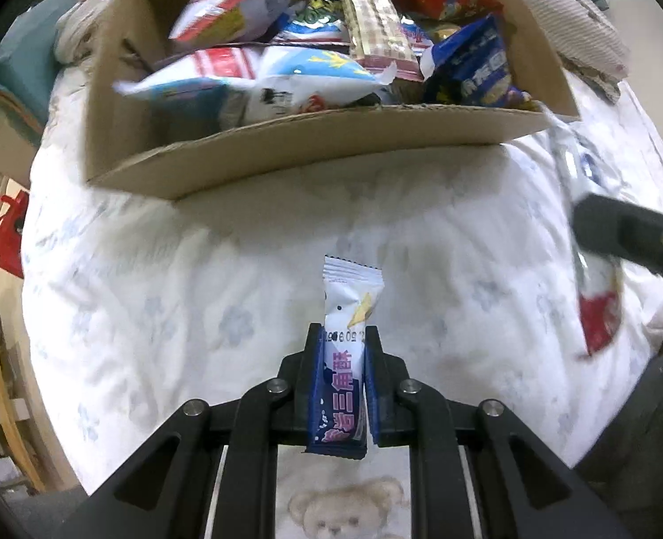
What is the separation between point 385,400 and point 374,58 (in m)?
0.139

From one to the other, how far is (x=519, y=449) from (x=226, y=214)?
17.9 centimetres

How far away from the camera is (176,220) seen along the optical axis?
15.6cm

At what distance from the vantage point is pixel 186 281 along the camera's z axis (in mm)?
149

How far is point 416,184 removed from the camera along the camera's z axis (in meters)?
0.170

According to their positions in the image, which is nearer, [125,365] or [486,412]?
[486,412]

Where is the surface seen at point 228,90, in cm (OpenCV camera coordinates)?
(-3.8, -6.3, 7.7)

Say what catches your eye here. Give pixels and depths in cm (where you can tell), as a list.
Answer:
- slim white-and-blue snack packet (346, 317): 10.9 cm
- cardboard box (295, 148): 12.1 cm
- red bag (7, 232)

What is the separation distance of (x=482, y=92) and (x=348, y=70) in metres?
0.068

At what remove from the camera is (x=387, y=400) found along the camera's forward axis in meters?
0.073

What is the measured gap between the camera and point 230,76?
0.075 meters

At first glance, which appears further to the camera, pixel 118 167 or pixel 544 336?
pixel 544 336

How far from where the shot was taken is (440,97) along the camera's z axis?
0.102 m

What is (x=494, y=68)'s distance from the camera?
80mm

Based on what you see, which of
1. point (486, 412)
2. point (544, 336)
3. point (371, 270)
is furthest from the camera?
point (544, 336)

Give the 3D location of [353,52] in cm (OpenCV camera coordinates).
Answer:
(0.9, -10.4, 10.1)

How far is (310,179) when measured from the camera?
0.167 m

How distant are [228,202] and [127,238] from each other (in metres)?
0.081
